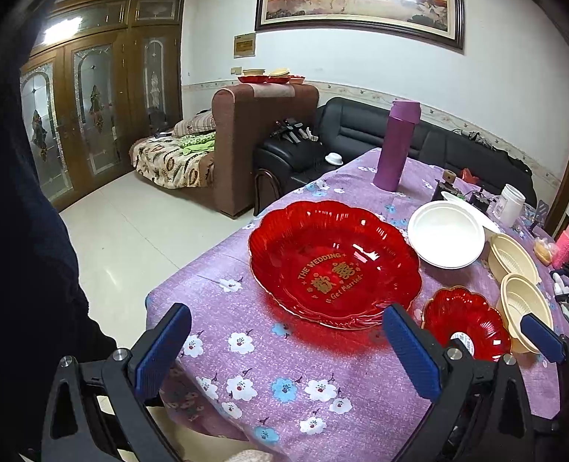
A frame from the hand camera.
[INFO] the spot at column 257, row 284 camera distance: 0.26 m
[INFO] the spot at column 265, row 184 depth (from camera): 1.52 m
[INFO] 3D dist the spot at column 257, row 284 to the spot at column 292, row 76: 1.91 m
